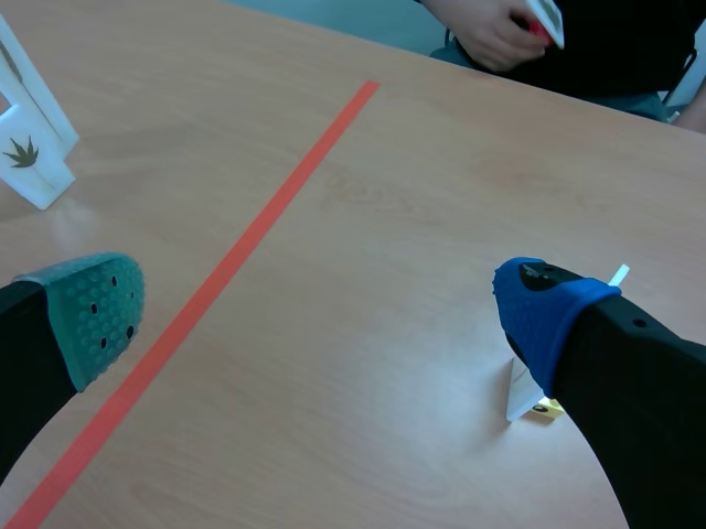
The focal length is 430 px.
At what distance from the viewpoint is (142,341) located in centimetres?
36.6

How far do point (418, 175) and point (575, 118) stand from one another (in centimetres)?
24.3

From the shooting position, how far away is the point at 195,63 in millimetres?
596

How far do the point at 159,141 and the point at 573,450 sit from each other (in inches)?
20.60

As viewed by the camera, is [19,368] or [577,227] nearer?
[19,368]

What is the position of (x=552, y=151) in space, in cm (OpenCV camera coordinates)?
(23.4, -13.6, 52.3)

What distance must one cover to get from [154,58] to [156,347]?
444 millimetres

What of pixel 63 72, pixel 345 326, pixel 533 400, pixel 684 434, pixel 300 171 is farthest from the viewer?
pixel 63 72

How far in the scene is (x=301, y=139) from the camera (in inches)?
20.36

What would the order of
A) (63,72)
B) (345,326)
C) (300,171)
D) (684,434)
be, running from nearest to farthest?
(684,434) → (345,326) → (300,171) → (63,72)

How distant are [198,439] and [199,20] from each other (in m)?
0.624

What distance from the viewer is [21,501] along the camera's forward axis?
0.968 ft

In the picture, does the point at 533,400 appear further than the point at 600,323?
Yes

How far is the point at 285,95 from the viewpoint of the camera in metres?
0.563

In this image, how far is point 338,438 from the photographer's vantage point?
329 mm

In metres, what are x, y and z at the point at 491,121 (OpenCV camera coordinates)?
(0.168, -0.181, 0.551)

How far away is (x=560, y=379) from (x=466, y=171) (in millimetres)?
435

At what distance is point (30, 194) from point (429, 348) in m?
0.410

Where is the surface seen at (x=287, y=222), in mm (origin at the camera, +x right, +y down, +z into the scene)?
(-75, -42, 446)

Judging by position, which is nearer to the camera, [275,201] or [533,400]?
[533,400]

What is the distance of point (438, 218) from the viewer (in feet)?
1.500

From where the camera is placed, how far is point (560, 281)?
91 mm

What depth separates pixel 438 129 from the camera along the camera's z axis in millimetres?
539
